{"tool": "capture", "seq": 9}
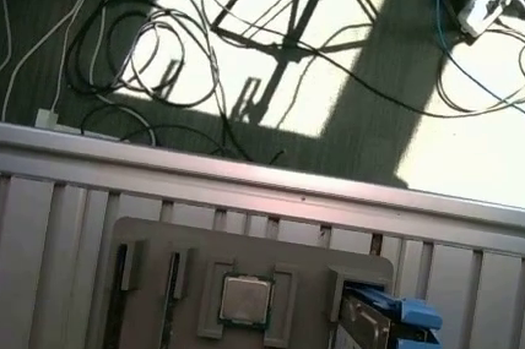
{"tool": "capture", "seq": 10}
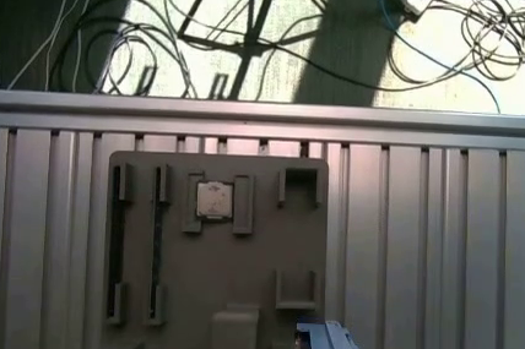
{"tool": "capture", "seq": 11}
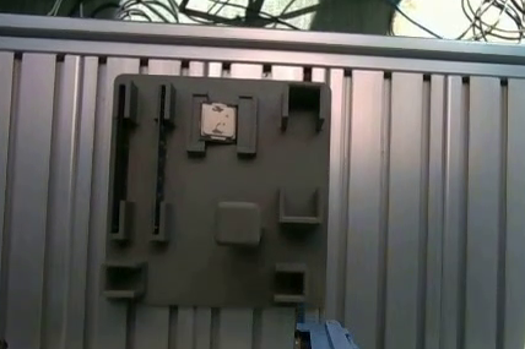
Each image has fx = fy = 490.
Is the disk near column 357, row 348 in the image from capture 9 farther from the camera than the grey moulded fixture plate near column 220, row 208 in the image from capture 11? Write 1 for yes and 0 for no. 0
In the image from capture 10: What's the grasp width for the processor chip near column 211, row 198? around 3.2 cm
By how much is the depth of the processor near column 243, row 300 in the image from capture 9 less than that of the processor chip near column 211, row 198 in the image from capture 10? 10.4 cm
